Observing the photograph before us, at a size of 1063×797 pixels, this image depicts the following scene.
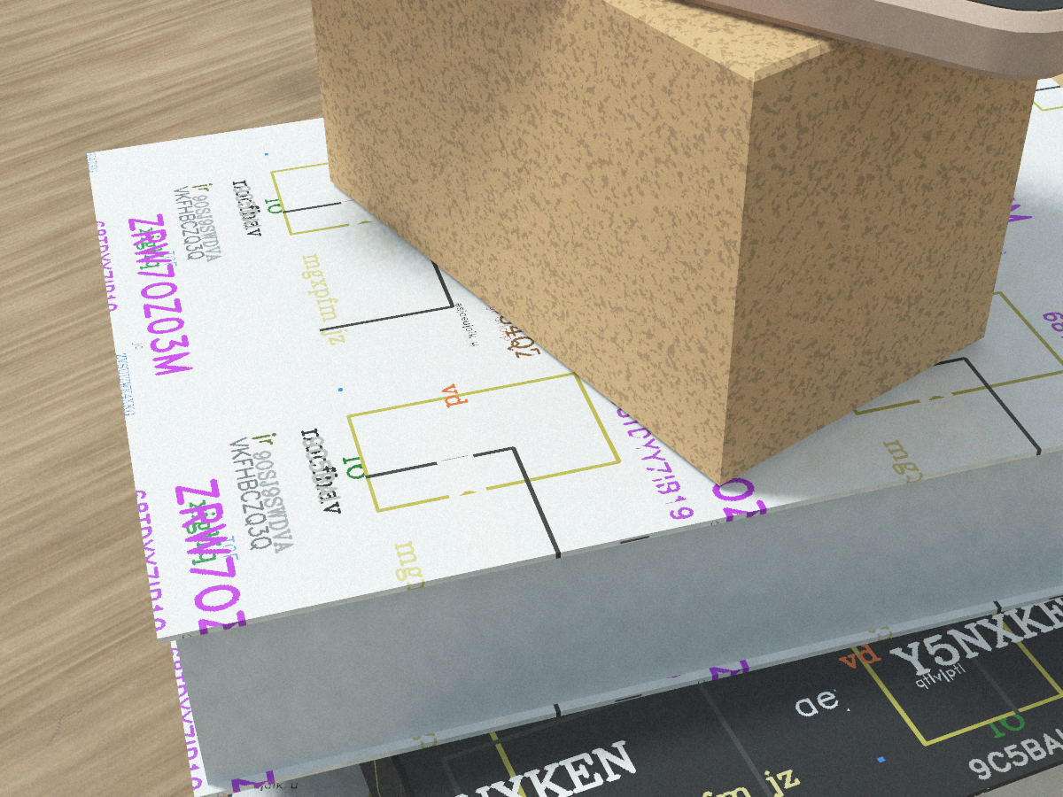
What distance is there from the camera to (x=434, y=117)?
0.789 feet

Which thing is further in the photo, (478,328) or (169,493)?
(478,328)

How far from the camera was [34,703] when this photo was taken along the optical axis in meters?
0.28

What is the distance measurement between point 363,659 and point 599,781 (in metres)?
0.04

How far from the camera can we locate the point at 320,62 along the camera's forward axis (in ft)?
0.87

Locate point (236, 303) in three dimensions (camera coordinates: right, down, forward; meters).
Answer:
(-0.046, -0.015, 0.253)

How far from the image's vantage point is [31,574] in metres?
0.31

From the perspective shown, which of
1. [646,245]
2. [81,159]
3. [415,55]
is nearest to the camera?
[646,245]

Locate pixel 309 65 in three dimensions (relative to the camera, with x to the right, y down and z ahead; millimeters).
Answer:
(-65, -97, 468)

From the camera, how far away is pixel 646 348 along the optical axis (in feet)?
0.72

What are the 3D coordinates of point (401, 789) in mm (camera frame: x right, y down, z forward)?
(-18, 55, 224)

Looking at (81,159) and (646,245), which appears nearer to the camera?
(646,245)

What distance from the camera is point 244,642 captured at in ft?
0.67

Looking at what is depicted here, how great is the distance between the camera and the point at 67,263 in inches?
15.36

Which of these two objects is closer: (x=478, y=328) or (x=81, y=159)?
(x=478, y=328)

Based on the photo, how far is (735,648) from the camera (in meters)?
0.23

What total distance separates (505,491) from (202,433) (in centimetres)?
4.5

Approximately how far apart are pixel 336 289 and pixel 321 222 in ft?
0.07

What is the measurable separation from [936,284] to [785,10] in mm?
57

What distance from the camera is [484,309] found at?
0.823 ft

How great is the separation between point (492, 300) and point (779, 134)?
7.3cm

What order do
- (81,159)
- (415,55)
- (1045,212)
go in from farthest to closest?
(81,159), (1045,212), (415,55)

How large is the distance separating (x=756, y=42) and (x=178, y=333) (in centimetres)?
10.6
